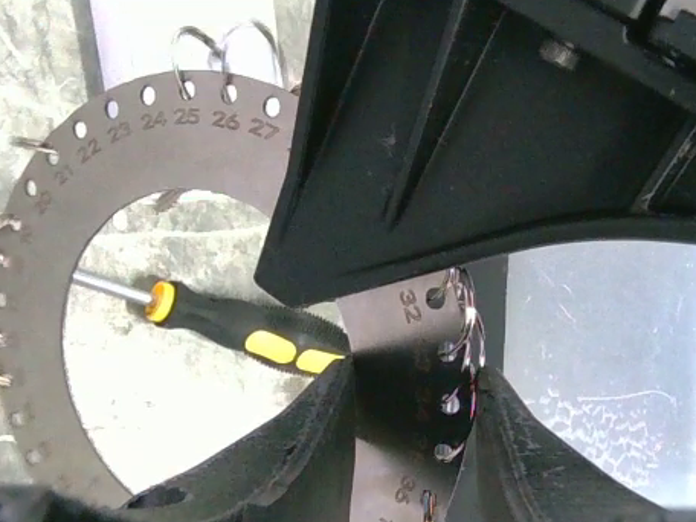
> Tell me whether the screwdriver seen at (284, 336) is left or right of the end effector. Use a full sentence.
In the photo, the screwdriver seen at (284, 336) is found to the left of the gripper.
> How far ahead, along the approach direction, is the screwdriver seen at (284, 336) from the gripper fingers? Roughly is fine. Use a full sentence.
The along-axis distance from the fingertips to the screwdriver seen at (284, 336) works out to 0.09 m.
